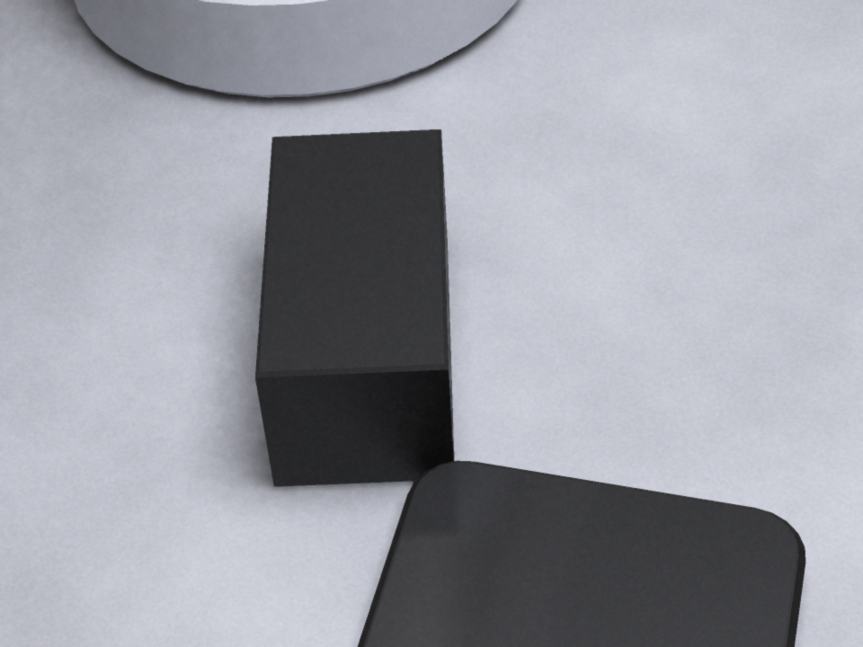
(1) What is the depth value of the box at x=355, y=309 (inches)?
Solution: 13.8 inches.
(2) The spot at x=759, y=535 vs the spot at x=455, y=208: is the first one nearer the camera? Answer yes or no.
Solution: Yes.
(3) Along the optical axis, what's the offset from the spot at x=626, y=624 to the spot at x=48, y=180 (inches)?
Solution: 4.2 inches.
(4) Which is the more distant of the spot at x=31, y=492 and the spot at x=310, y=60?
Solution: The spot at x=310, y=60.
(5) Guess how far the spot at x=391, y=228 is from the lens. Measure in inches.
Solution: 14.4 inches.
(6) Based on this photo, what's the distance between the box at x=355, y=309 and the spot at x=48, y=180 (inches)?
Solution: 4.6 inches.
